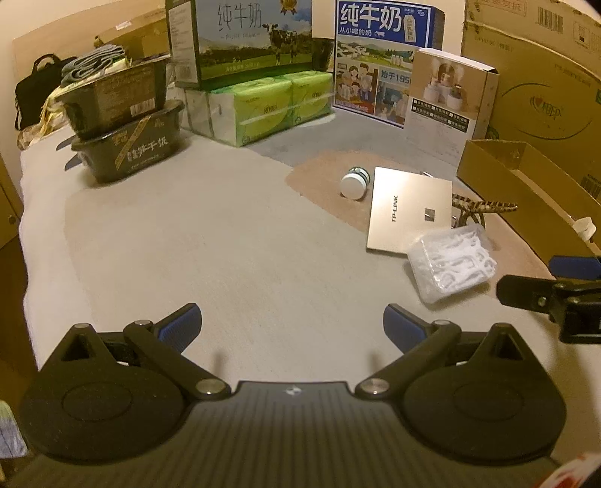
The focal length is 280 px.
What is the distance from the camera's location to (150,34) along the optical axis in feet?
2.732

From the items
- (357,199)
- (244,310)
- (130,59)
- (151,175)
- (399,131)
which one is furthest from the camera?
(130,59)

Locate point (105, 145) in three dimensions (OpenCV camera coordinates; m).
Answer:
(-0.278, -0.137, 0.331)

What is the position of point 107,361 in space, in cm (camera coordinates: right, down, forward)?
(-5.1, 3.4, 6.0)

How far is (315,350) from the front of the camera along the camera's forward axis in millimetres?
193

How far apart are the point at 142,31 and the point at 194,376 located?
135.8 centimetres

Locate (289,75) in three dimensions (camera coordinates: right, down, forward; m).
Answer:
(-0.008, -0.318, 0.484)

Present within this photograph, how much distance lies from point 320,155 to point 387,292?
25.9 centimetres

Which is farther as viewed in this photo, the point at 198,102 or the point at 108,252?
the point at 198,102

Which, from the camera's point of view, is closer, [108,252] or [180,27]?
[108,252]

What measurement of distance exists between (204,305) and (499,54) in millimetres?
622

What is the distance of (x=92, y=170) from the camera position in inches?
14.13

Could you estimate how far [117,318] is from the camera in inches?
8.06

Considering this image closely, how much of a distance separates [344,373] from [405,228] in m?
0.152

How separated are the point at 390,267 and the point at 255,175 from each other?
0.220 metres

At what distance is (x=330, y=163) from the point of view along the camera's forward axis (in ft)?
1.312

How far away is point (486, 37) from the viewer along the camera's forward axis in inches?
12.94

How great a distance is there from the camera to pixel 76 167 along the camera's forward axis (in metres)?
0.432

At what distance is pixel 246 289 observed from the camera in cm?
23.5

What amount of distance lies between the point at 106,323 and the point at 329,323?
0.638 ft

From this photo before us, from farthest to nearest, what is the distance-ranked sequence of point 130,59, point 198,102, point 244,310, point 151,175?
point 130,59 > point 198,102 > point 151,175 > point 244,310

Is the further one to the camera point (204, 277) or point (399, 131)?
point (399, 131)

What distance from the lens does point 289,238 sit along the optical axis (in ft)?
0.926
